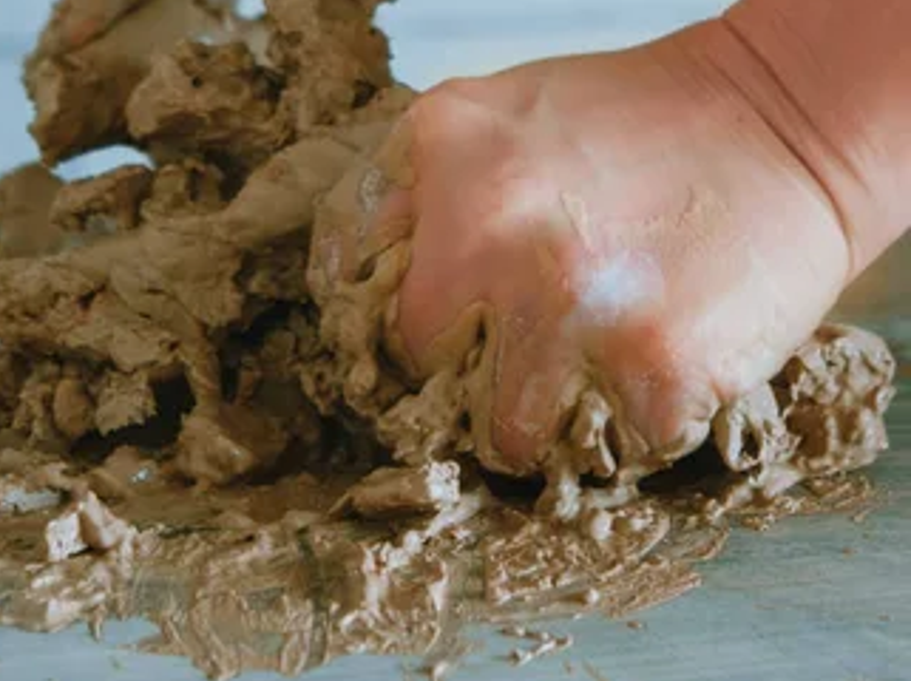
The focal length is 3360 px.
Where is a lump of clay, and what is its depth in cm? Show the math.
Location: (236, 270)
Opposite edges: (41, 143), (849, 466)
Size in pixels = √((849 − 41)² + (466 − 143)²) = 870 px
Real size ≈ 30.0 cm
Depth = focal length × real size ÷ size in pixels = 3360 × 30.0 ÷ 870 = 115.9 cm
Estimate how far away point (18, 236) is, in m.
1.261
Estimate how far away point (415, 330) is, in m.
1.078
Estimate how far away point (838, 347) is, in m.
1.135
